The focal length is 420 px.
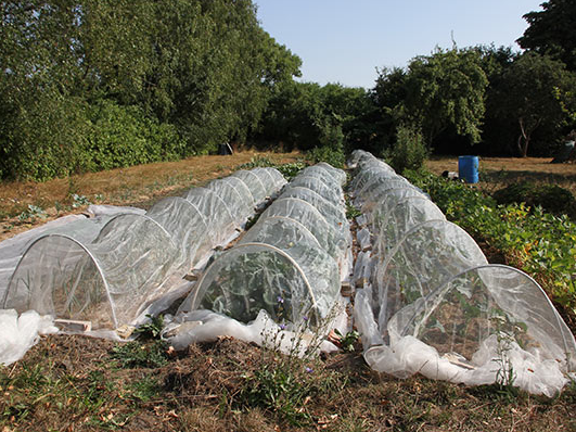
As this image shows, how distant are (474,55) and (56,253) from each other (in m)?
22.8

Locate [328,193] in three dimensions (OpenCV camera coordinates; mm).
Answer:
(821, -456, 8651)

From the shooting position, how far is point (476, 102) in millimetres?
21966

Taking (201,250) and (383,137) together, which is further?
(383,137)

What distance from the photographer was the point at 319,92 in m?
30.4

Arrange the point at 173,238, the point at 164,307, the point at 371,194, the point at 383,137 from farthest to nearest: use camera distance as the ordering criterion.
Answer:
the point at 383,137
the point at 371,194
the point at 173,238
the point at 164,307

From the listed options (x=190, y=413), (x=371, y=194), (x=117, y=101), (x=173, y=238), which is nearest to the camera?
(x=190, y=413)

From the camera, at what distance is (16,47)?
9.72 m

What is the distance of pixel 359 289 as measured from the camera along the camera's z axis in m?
5.06

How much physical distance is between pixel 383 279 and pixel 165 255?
253cm

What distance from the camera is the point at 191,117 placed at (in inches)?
874

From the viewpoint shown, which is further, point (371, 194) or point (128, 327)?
point (371, 194)

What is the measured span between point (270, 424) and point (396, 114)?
70.1 ft

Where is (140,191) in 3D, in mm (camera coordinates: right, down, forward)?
(-3867, -643, 11173)

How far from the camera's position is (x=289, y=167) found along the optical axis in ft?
51.1

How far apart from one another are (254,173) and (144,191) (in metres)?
3.08

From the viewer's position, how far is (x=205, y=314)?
150 inches

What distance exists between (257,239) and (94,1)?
10.2m

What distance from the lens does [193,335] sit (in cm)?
357

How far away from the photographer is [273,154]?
25537 mm

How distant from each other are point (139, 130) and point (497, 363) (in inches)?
706

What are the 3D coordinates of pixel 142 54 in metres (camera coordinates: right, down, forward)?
(-4.81, -5.33, 14.04)

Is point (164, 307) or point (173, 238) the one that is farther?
point (173, 238)
